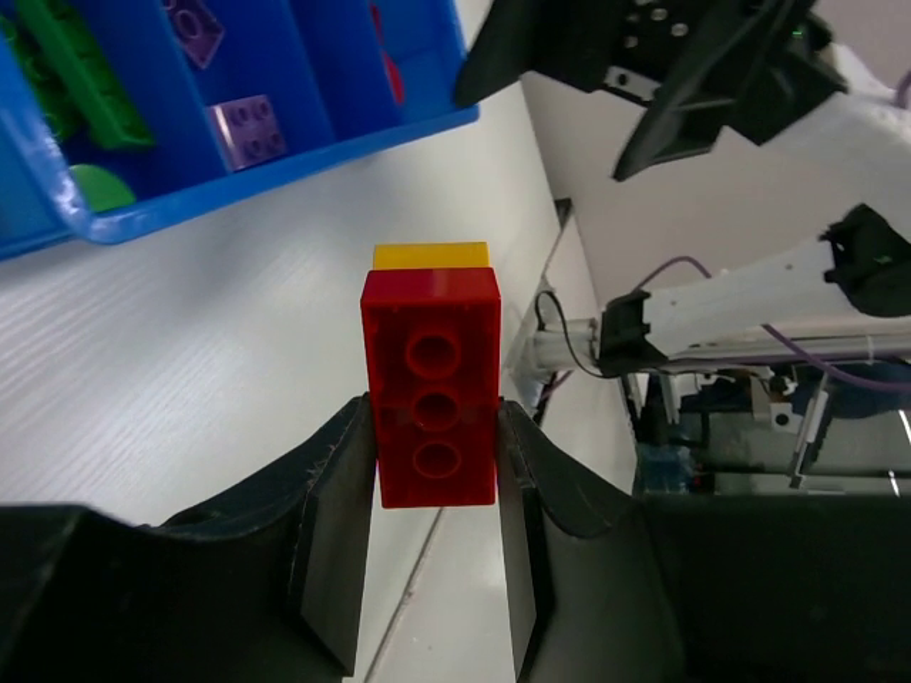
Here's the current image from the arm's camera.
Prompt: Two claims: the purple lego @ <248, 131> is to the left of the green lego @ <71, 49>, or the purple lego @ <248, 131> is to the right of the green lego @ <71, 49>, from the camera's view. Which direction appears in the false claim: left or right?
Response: Left.

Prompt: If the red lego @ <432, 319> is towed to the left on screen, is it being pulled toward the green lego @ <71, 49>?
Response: Yes.

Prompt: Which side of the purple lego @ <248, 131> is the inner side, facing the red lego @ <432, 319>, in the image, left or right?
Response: Right.

